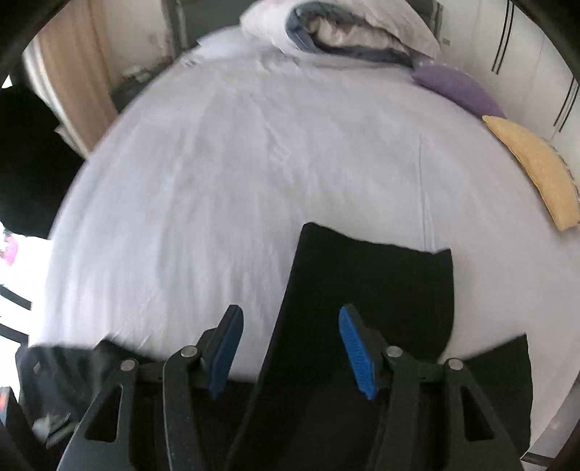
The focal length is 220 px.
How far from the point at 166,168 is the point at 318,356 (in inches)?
12.45

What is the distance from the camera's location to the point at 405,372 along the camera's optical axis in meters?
0.060

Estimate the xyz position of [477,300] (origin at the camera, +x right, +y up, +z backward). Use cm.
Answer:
(22.7, -5.7, -19.6)

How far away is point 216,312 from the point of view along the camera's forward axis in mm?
194

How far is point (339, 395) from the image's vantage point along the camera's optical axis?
15.4 cm

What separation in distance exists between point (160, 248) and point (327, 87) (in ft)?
1.521

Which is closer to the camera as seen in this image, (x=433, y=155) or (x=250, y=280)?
(x=250, y=280)

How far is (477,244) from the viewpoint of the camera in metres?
0.228

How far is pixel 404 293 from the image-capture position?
0.620 ft

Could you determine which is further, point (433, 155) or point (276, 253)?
point (433, 155)

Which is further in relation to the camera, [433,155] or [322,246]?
[433,155]

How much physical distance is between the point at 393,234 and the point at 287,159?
16.6 cm

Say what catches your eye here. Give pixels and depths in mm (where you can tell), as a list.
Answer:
- bed [290, 152]: 287 mm
- purple cushion [456, 88]
- rolled duvet [344, 32]
- yellow cushion [536, 170]

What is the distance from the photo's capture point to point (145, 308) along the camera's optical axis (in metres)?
0.192

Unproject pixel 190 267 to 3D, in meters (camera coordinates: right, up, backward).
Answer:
(-0.102, -0.015, -0.214)

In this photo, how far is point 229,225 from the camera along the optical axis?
0.772ft

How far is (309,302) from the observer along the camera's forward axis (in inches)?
7.26

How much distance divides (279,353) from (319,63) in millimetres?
710
